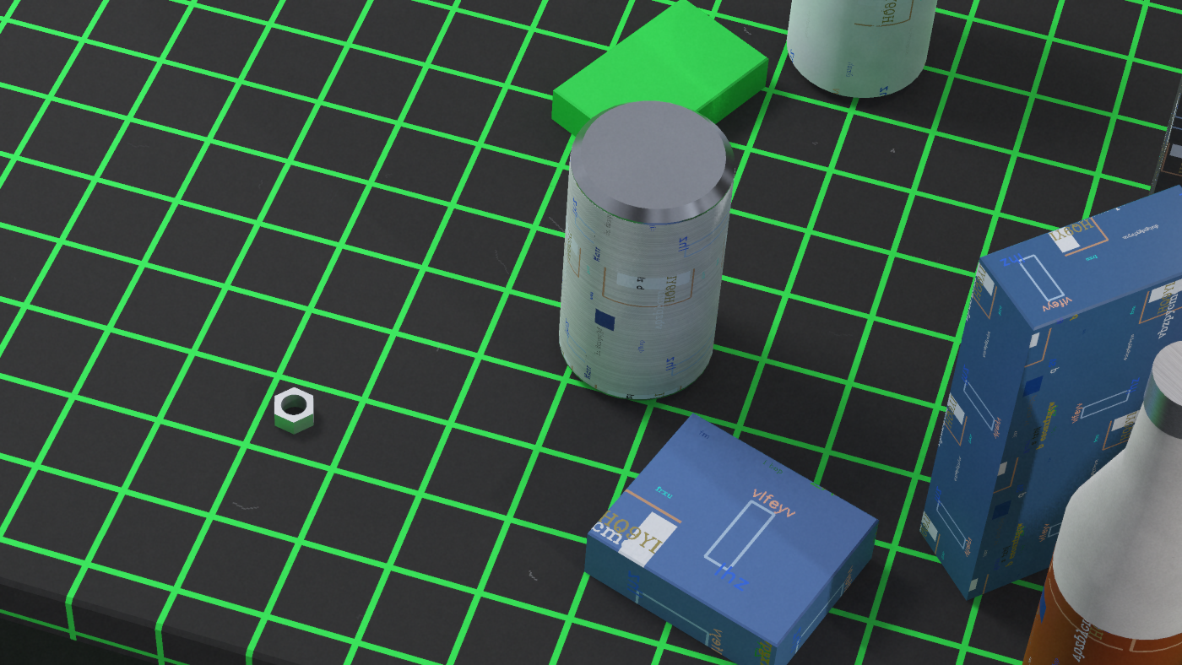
**Please compare the point at (1054, 224) and the box at (1049, 383) and say which is nearer to the camera.
A. the box at (1049, 383) B. the point at (1054, 224)**
A

**Please compare the point at (604, 41) and the point at (1050, 296) and say which is nearer to the camera.
A. the point at (1050, 296) B. the point at (604, 41)**
A

**is the nut at (294, 401) further away than 60 cm from cam
A. No B. Yes**
B

**Give me the depth of the point at (273, 328).
A. 82 cm B. 49 cm C. 226 cm D. 136 cm**
D

**From the viewpoint of this shot, is the point at (665, 73) under 340 cm away?
A. Yes B. No**
A

**Estimate the distance between the camera and the point at (599, 211).
A. 82 cm B. 126 cm**
B

